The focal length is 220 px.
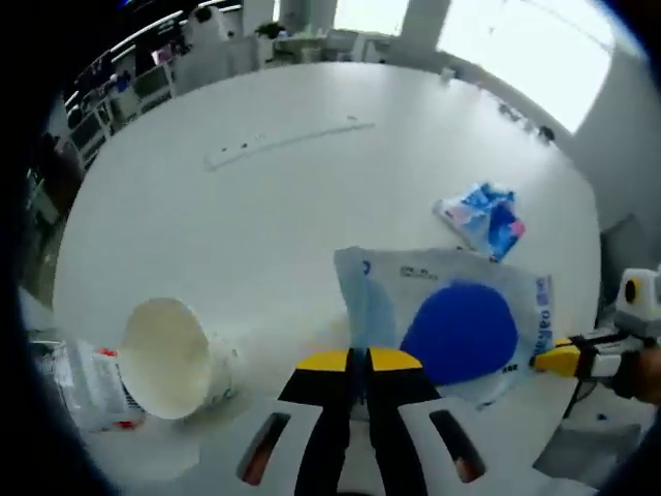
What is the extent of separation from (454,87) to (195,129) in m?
1.110

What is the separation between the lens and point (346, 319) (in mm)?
176

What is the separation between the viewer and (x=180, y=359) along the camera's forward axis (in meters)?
0.075

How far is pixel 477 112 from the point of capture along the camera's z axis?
579 mm

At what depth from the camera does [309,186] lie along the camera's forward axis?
24.5cm

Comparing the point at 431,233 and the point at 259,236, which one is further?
the point at 431,233

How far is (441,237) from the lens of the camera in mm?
235

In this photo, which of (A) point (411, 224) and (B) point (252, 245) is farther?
(A) point (411, 224)

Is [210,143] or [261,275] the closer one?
[261,275]

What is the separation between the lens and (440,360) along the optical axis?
127mm

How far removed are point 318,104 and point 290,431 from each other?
48.7 centimetres

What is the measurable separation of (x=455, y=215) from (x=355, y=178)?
0.134m

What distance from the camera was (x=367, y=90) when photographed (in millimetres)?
463

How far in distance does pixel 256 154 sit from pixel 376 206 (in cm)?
18.5

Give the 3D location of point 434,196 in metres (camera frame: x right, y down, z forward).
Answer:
(0.109, -0.076, 0.269)

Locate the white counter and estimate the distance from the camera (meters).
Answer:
(258, 227), 0.208 meters

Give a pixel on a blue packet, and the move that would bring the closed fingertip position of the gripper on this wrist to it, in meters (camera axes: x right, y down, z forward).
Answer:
(483,218), offset (0.149, -0.090, 0.086)

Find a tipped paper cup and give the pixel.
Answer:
(170,357)

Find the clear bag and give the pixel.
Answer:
(454, 326)

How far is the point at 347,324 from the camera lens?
0.173m

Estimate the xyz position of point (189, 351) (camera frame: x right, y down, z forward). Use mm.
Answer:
(-80, 48, 78)
